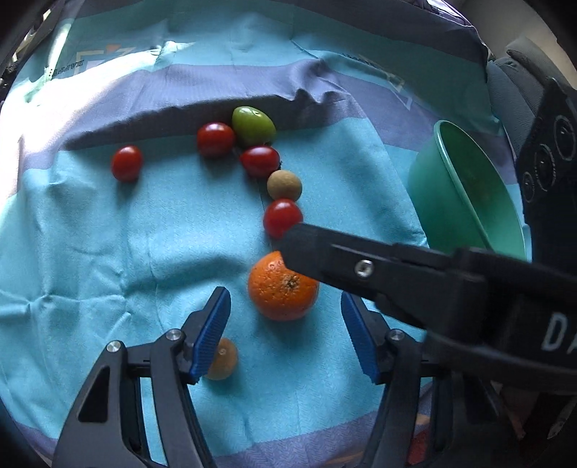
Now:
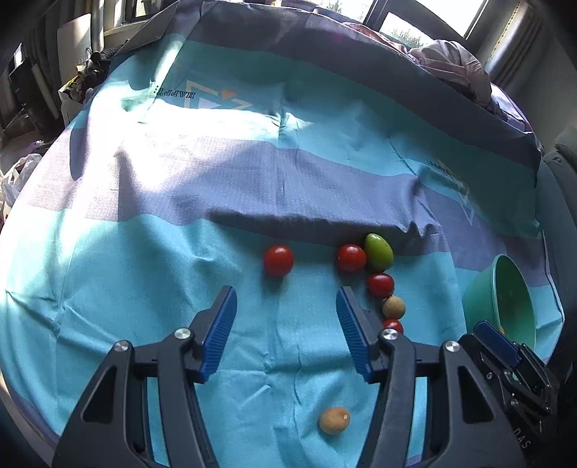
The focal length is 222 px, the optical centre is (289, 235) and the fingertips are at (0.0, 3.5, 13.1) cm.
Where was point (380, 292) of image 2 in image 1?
[259, 169]
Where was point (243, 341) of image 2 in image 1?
[98, 262]
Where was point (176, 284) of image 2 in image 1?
[32, 215]
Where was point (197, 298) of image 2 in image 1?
[48, 223]
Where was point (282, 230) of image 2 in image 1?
[130, 132]
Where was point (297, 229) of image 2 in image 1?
[145, 125]
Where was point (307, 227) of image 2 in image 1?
[156, 120]
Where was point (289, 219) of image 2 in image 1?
[133, 118]
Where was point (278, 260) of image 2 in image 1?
[122, 161]
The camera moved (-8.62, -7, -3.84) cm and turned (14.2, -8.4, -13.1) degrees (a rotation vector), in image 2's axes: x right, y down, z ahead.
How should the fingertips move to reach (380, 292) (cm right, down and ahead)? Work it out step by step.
Same point in image 1: (259, 169)
Lens distortion: too large to triangulate
Depth: about 21.1 cm
Right of the camera: about 9.5 cm
Down from the camera: about 5.9 cm
From the fingertips = (right, down, depth) - fingertips = (9.5, 5.9, 21.1) - (0.0, 3.5, 13.1) = (9.5, 2.4, 8.0) cm
Between the fingers? no
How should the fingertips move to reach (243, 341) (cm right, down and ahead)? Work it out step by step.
Same point in image 1: (98, 262)
Lens distortion: too large to triangulate
Depth: about 16.8 cm
Right of the camera: about -3.9 cm
Down from the camera: about 8.9 cm
From the fingertips = (right, down, depth) - fingertips = (-3.9, 8.9, 16.8) - (0.0, 3.5, 13.1) = (-3.9, 5.4, 3.7) cm
Between the fingers? no
